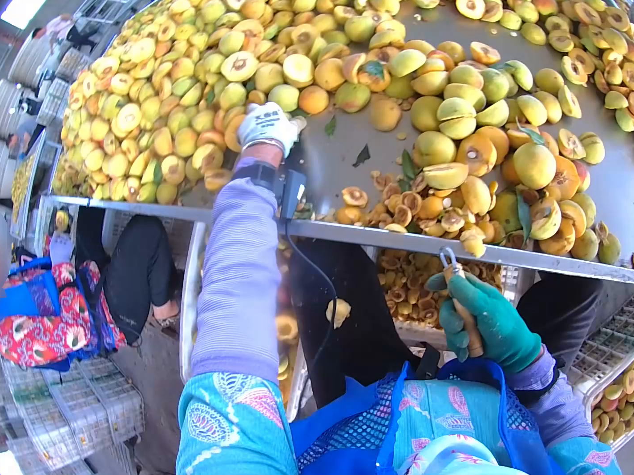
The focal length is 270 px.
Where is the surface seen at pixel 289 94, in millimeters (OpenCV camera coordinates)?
(-53, -250, 432)

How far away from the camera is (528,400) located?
0.692ft

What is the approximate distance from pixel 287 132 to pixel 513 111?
0.355 meters

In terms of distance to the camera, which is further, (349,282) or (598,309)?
(598,309)

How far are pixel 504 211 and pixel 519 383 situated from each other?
0.233 m

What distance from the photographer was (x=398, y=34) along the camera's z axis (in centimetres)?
36.7

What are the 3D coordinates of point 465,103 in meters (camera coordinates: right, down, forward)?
(0.198, -0.187, 0.303)

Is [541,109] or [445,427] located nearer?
[445,427]

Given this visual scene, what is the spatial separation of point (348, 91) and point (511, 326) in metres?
0.418

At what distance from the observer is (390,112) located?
38.7 centimetres

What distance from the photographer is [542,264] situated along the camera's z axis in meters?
0.268

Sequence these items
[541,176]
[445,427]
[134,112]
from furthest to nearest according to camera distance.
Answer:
[134,112] → [541,176] → [445,427]

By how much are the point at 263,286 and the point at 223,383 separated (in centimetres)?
11.4

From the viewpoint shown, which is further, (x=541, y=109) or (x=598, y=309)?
(x=598, y=309)

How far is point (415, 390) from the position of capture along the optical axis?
0.260 m

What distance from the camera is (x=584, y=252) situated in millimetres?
260

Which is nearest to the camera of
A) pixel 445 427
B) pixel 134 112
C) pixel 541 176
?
pixel 445 427

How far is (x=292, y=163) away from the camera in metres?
0.476

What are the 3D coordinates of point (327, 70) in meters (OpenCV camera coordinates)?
(0.011, -0.285, 0.403)

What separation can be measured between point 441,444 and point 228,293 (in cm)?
22.7

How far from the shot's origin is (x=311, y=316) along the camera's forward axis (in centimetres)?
39.1

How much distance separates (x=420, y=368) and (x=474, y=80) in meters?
0.450

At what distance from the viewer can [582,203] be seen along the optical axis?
26.0 cm
